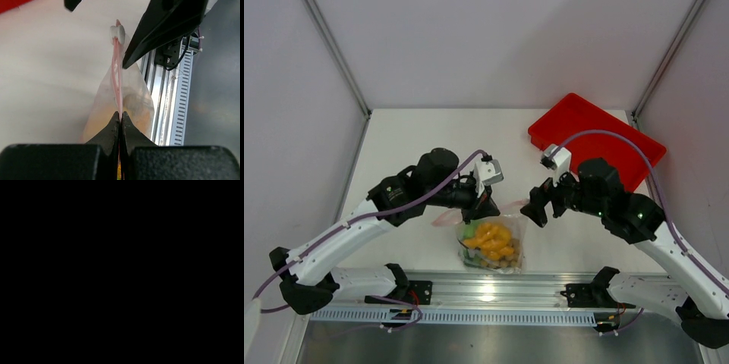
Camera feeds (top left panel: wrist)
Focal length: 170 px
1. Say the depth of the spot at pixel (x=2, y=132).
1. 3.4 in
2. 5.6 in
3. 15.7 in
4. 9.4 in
3
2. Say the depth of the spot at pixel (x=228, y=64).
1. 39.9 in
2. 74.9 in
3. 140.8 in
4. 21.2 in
4
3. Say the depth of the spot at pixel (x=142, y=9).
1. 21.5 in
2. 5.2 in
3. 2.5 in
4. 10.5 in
1
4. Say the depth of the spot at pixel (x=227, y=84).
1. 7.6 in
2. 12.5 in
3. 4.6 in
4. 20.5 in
4
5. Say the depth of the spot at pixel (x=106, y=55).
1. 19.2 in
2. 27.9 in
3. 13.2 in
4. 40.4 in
1
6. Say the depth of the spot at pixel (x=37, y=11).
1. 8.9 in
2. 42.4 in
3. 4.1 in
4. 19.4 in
4
